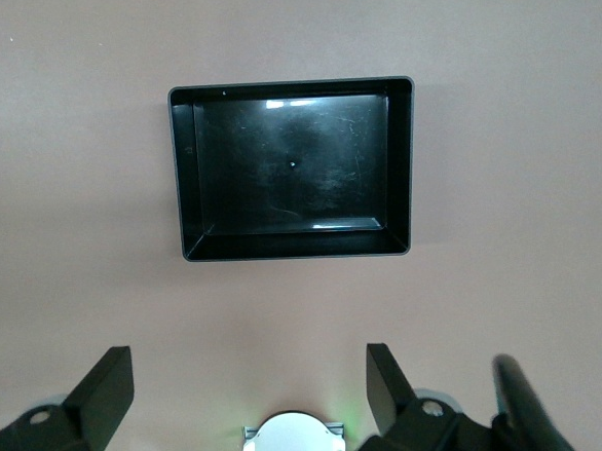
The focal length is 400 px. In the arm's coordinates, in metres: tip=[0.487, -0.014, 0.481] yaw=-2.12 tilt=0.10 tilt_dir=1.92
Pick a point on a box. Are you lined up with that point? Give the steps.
Box: pixel (294, 245)
Going straight down, the gripper lands at: (285, 184)
Gap right in the image ≈ 0.014 m
Gap up in the image ≈ -0.085 m
Image right, in the arm's axes = (cos(yaw), sin(yaw)) = (cos(-2.12), sin(-2.12)) = (-0.522, -0.853)
Image up, in the arm's axes = (-sin(yaw), cos(yaw)) = (0.853, -0.522)
Move = gap right · image right + gap up · image up = 0.014 · (-0.522, -0.853) + (-0.085) · (0.853, -0.522) = (-0.080, 0.032) m
Goal = tip + move = (0.487, -0.014) + (-0.080, 0.032) = (0.407, 0.018) m
Length of the move = √((-0.080)² + 0.032²) = 0.086 m
Lined up (within 0.02 m)? 0.086 ≥ 0.02, so no
